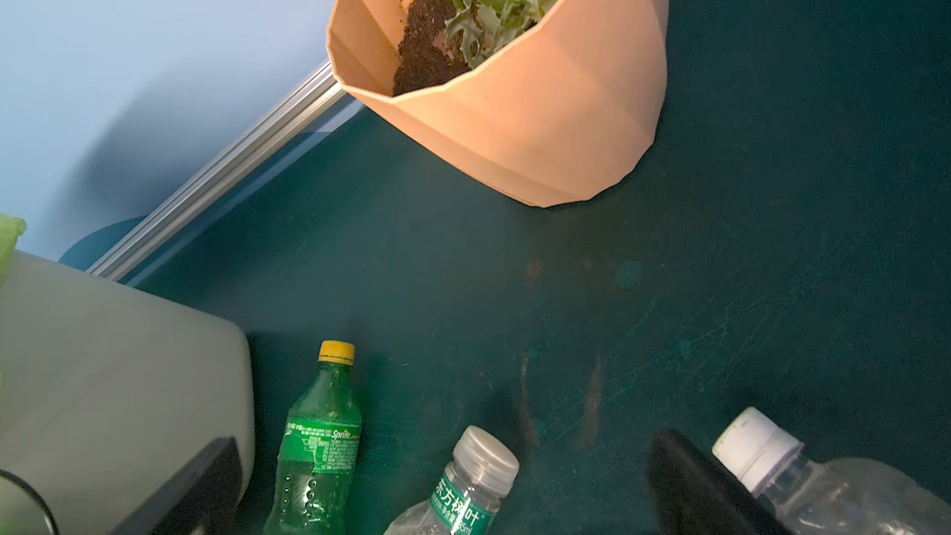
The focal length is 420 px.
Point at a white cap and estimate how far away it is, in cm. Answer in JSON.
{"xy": [752, 446], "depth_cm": 19.2}
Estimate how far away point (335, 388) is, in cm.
35.4
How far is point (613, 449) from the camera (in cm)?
25.9
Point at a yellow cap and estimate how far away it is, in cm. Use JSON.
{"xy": [335, 349], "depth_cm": 37.4}
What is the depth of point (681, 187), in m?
0.29
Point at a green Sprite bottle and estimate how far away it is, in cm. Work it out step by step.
Pixel: (318, 451)
Endpoints: (278, 457), (353, 472)
Size in pixels = √((353 − 278)² + (472 − 457)²) = 76 px
Real size ≈ 6.0 cm
Distance from the camera = focal length × real size ÷ size in pixels = 420 × 6.0 ÷ 76 = 33.2 cm
